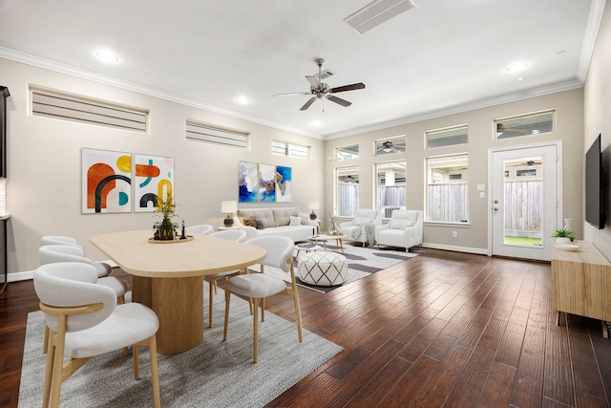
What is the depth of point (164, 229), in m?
2.461
